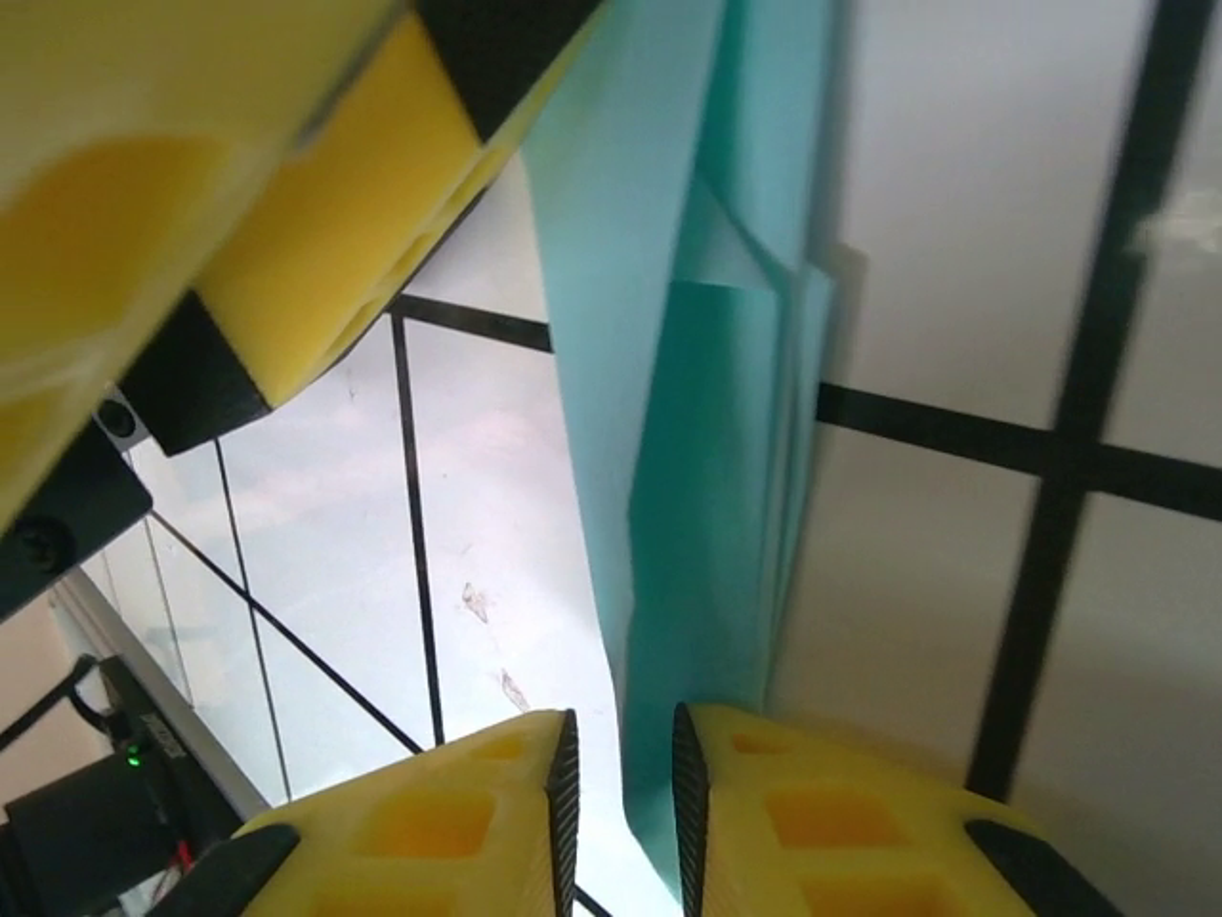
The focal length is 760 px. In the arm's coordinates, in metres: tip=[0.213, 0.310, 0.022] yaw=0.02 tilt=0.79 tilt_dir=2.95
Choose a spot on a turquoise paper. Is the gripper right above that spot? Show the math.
Turquoise paper: pixel (676, 148)
Where the gripper would land: (670, 715)
Error right in the picture ≈ 0.002 m
Error up in the picture ≈ 0.069 m
Picture right, in the arm's axes = (cos(yaw), sin(yaw)) = (cos(0.02), sin(0.02)) = (1.000, 0.020)
Picture up, in the arm's axes = (-sin(yaw), cos(yaw)) = (-0.020, 1.000)
Move = error right · picture right + error up · picture up = 0.002 · (1.000, 0.020) + 0.069 · (-0.020, 1.000) = (0.001, 0.069) m
Goal = tip + move = (0.213, 0.310) + (0.001, 0.069) = (0.214, 0.379) m
Distance to move = √(0.001² + 0.069²) = 0.069 m
Lined up (within 0.02 m)? 0.069 ≥ 0.02, so no
